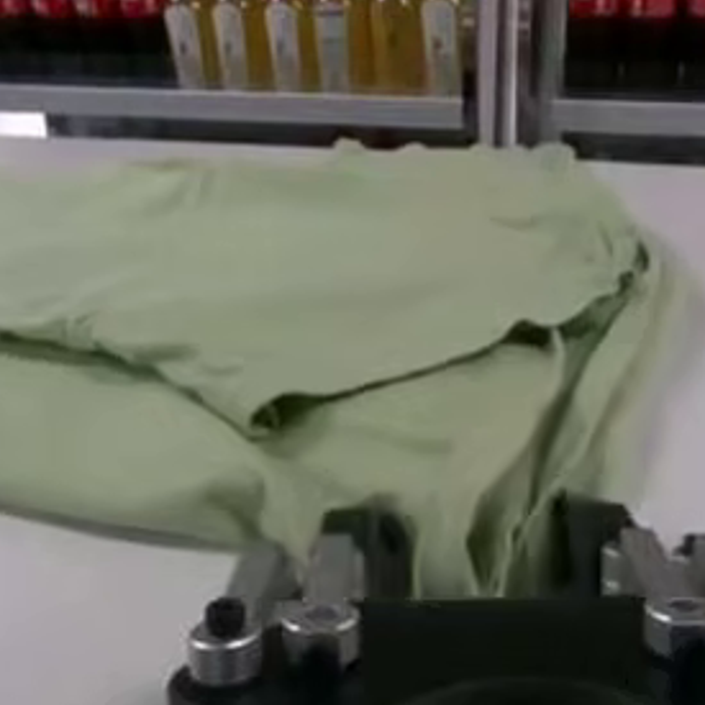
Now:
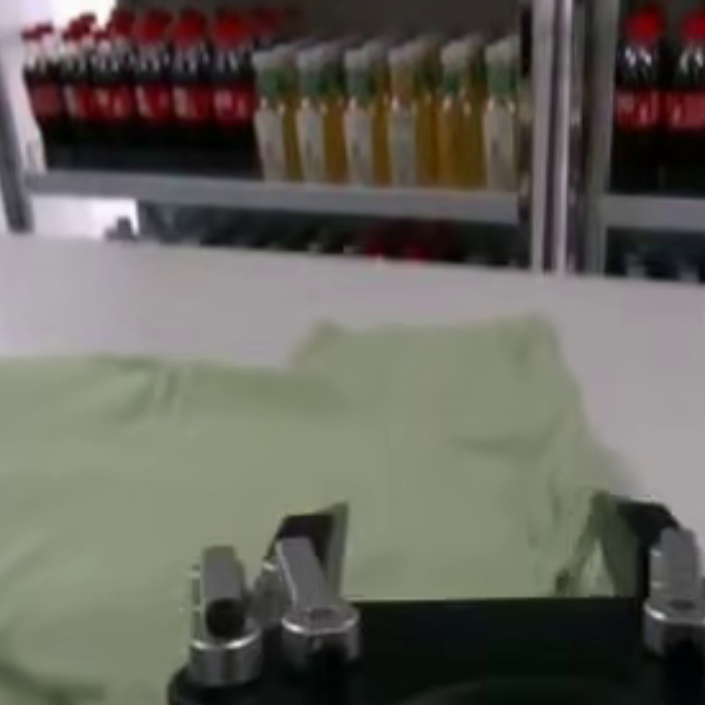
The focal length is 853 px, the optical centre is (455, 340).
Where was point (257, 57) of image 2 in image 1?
out of view
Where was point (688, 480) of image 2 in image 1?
[680, 378]
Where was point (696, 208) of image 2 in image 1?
[658, 110]
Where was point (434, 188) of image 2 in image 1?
[369, 93]
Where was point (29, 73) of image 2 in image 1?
out of view
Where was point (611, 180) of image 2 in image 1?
[564, 82]
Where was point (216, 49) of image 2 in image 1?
out of view
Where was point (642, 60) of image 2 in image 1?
out of view
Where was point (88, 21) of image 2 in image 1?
out of view
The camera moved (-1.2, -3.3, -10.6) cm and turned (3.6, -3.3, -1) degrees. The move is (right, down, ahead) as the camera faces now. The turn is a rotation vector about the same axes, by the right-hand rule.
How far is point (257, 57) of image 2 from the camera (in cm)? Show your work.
In image 1: out of view, so can't triangulate
Depth ≈ 127.7 cm
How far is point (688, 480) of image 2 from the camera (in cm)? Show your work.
In image 1: (680, 378)
Lens distortion: small
With the camera's turn undone = (680, 378) rotated by (-3.6, 3.3, 1) degrees = (734, 438)
Parallax in x = 734 − 688 = 46 px
Pixels from centre = 734 − 455 = 279 px
Depth = (focal length × move right − pixels from centre × move ahead) ÷ parallax = (853 × (-1.2) − 279 × (-10.6)) ÷ 46 = (-1023.6 − (-2957.4)) ÷ 46 = 1933.8 ÷ 46 = 42.0 cm
